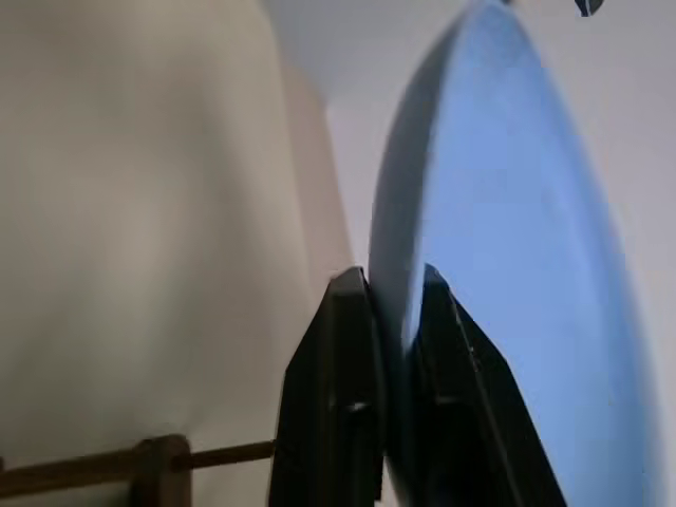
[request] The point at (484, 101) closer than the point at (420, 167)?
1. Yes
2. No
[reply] 2
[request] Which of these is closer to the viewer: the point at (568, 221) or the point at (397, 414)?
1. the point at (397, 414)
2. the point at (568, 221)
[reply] 1
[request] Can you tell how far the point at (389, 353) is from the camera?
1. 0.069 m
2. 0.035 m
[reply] 1
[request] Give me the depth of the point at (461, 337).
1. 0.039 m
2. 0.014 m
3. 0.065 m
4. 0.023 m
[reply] 3
